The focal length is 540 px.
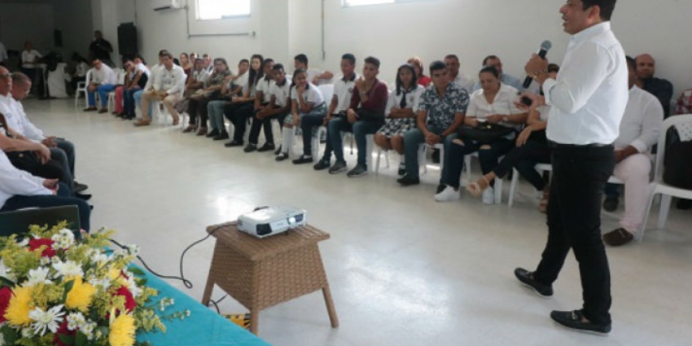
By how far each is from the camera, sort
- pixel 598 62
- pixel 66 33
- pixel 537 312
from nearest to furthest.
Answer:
1. pixel 598 62
2. pixel 537 312
3. pixel 66 33

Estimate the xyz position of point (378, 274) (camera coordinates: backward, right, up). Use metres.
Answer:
(-3.07, 0.18, -0.57)

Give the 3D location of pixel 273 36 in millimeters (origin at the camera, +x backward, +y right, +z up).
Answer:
(-8367, -1150, 2131)

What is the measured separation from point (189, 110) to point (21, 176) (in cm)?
570

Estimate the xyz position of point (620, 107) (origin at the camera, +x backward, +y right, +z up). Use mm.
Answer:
(-2403, 1158, 277)

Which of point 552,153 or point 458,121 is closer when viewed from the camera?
point 552,153

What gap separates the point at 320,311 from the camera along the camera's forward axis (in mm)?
2608

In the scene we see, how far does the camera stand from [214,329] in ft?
4.19

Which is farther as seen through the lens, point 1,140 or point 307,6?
point 307,6

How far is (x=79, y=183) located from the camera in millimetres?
4847

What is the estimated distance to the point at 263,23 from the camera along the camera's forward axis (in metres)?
8.47

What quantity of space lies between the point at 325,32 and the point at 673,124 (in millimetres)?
5013

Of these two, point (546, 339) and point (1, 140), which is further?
point (1, 140)

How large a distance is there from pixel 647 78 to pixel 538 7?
1.37 metres

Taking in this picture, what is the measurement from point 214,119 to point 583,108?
592 centimetres

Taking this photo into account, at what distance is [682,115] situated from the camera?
4.00 meters

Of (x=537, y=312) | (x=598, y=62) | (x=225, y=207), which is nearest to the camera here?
(x=598, y=62)

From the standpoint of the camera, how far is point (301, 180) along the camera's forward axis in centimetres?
526

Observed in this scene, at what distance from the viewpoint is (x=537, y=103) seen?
3.06 m

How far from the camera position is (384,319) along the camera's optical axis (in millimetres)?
2552

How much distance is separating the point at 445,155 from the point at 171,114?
5.53m

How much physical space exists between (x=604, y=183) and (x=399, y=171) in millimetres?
2878

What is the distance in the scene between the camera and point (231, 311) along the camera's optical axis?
2.55 metres
